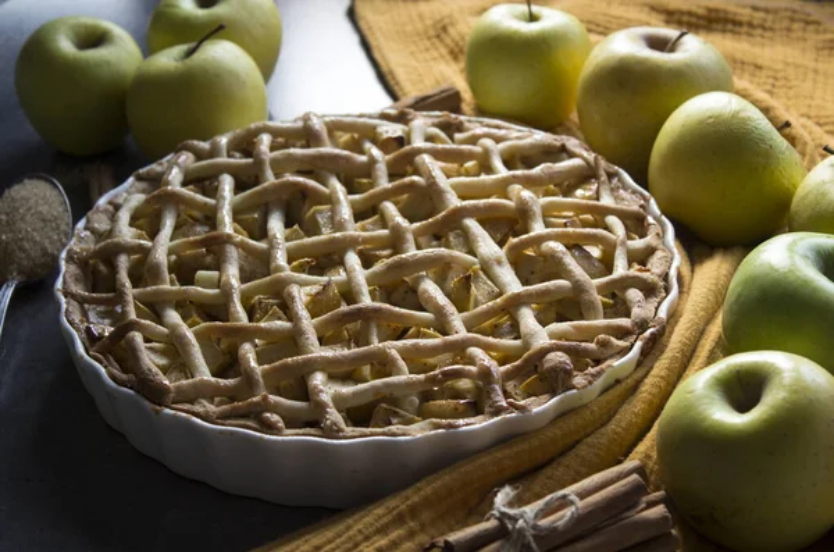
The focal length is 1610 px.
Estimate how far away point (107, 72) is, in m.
0.853
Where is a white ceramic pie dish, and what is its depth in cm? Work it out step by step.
Pixel: (323, 455)
Edges: (134, 444), (634, 366)
Span in pixels = sqrt((634 - 134)**2 + (444 - 366)**2) = 506 px
Physical span ~ 20.3 cm
Distance from the camera = focal length * physical span / span in pixels = 1610 * 20.3 / 506 = 64.6 cm
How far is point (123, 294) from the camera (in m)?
0.697
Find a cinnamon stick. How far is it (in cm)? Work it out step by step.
Pixel: (637, 508)
Edges: (597, 527), (665, 495)
Span in pixels = sqrt((665 - 597)**2 + (527 - 495)**2) = 75 px
Physical span ~ 2.9 cm
Distance from the camera = focal length * physical span / span in pixels = 1610 * 2.9 / 75 = 62.3 cm
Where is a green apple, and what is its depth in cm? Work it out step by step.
Pixel: (642, 89)
Edges: (588, 142), (699, 38)
Span in pixels = sqrt((699 - 588)**2 + (142 - 38)**2) = 152 px
Physical span ~ 7.7 cm
Distance from the camera = focal length * physical span / span in pixels = 1610 * 7.7 / 152 = 81.6 cm
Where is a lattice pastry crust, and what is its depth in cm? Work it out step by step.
Pixel: (367, 273)
Edges: (63, 289), (667, 260)
Span in pixels = sqrt((667 - 63)**2 + (289 - 260)**2) = 605 px
Physical span ~ 26.7 cm
Distance from the camera = focal length * physical span / span in pixels = 1610 * 26.7 / 605 = 71.1 cm
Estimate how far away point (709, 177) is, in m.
0.758
